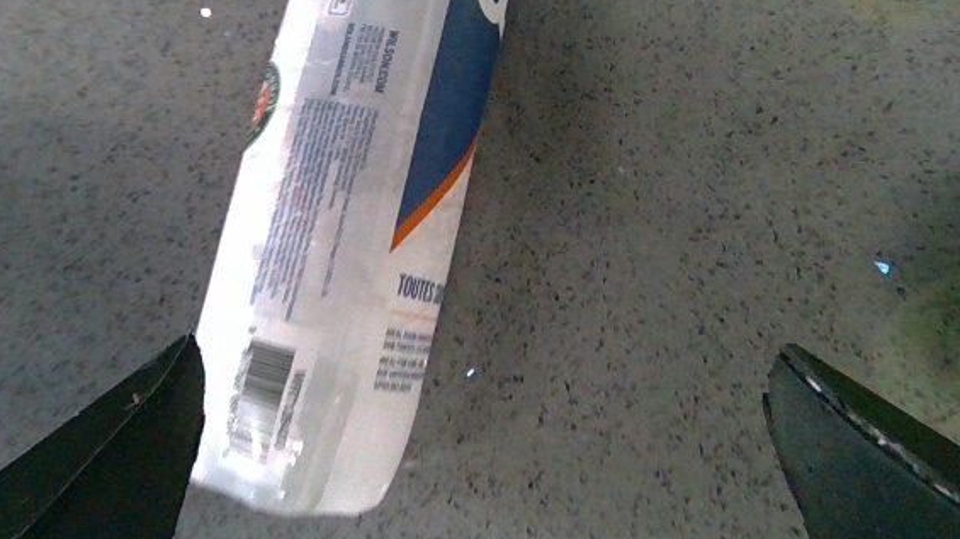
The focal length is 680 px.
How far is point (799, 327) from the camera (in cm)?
22.1
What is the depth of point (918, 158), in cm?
22.3
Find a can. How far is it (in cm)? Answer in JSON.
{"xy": [367, 167], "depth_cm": 19.4}
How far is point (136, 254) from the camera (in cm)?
28.8
